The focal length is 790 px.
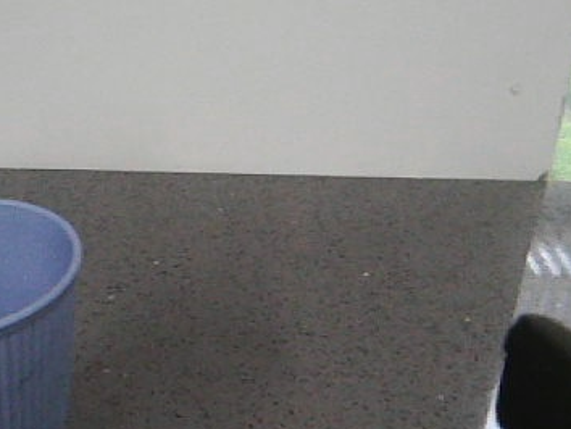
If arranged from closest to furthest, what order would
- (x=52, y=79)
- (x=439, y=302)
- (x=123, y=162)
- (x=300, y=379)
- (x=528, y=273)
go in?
(x=300, y=379) → (x=439, y=302) → (x=528, y=273) → (x=52, y=79) → (x=123, y=162)

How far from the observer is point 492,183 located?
0.564 metres

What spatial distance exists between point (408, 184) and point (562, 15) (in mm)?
144

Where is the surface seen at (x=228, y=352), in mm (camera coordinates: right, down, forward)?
(-28, 68, 392)

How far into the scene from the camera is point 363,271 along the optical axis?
0.462m

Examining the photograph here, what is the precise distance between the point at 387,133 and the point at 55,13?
0.778ft

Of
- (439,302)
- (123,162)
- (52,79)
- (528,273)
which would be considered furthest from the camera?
(123,162)

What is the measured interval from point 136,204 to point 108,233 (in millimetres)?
38

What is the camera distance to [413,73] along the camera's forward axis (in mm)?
524

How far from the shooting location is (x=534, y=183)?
56.8 cm

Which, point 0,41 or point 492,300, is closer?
point 492,300

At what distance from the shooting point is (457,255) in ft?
1.587

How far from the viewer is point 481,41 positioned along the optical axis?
51.3 cm

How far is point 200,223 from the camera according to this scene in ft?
1.623

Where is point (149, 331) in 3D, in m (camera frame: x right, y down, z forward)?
(-0.069, 0.060, 0.402)

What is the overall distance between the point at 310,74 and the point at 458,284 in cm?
16.6

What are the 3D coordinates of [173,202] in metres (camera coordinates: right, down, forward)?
(-0.074, -0.008, 0.515)

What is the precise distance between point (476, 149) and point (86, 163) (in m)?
0.274

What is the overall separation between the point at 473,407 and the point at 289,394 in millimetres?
83

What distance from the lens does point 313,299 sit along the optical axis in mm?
436

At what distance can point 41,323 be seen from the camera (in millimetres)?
242

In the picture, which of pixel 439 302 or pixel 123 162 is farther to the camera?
pixel 123 162

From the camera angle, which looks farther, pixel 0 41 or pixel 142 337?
pixel 0 41
